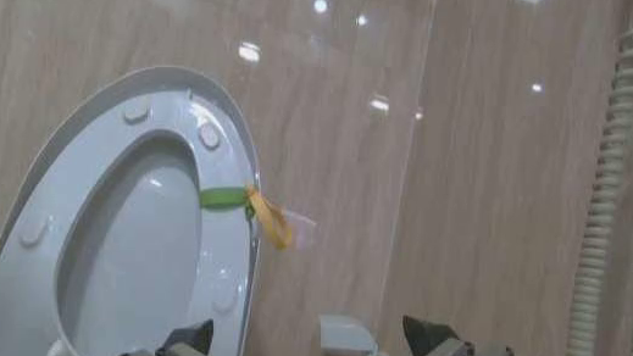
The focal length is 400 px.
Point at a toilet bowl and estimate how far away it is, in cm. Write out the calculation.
Position in the image: (111, 259)
Edge pixels: (3, 236), (251, 281)
Span in the image = √((251 - 3)² + (281 - 236)²) = 252 px
Physical span ≈ 36.9 cm
Distance from the camera = focal length × physical span / span in the image = 400 × 36.9 / 252 = 58.6 cm
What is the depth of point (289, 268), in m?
0.906
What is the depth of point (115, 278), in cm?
63.3
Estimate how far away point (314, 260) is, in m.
0.911
